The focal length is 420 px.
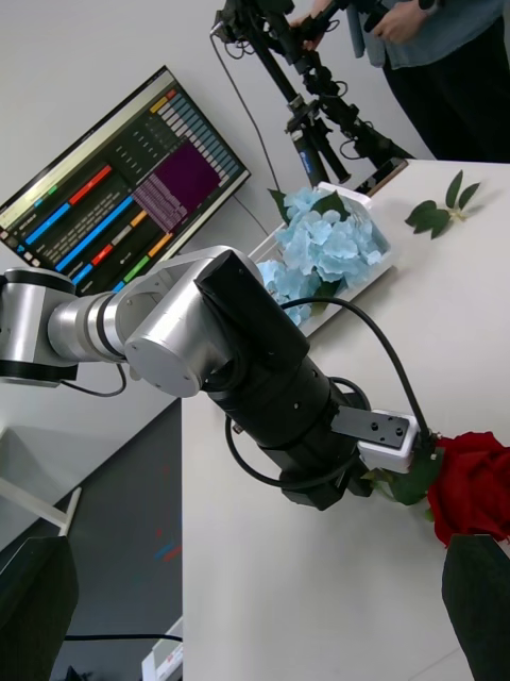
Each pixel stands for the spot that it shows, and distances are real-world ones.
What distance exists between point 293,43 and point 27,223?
4.620 feet

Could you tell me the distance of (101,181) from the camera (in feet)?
6.24

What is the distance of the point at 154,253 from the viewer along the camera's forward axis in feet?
6.65

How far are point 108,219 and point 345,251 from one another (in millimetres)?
1595

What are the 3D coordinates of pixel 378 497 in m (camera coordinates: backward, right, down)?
(-0.417, 0.129, 0.156)

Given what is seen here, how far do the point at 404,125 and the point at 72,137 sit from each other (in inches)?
70.41

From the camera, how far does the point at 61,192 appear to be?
72.91 inches

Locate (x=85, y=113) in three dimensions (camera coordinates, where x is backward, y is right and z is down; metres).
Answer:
(-2.026, -0.803, -1.120)

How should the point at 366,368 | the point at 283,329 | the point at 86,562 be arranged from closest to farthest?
the point at 283,329 < the point at 366,368 < the point at 86,562

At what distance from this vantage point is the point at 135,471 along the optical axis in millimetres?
2674

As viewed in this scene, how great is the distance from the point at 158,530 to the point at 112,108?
2.10 meters

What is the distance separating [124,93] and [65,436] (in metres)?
2.21

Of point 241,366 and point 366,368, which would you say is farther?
point 366,368

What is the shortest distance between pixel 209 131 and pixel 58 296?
185.1cm

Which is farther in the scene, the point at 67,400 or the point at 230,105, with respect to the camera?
the point at 67,400

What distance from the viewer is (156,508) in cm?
221.6

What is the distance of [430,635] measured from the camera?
30.8 cm

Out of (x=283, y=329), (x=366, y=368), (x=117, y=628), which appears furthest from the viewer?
(x=117, y=628)

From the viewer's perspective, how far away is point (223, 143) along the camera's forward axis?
6.871 feet

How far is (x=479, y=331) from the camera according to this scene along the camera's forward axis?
0.47 meters

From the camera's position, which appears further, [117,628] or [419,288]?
[117,628]

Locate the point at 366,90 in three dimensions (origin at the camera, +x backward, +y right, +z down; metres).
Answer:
(-2.234, 0.629, -1.355)

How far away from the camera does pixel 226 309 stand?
0.972ft
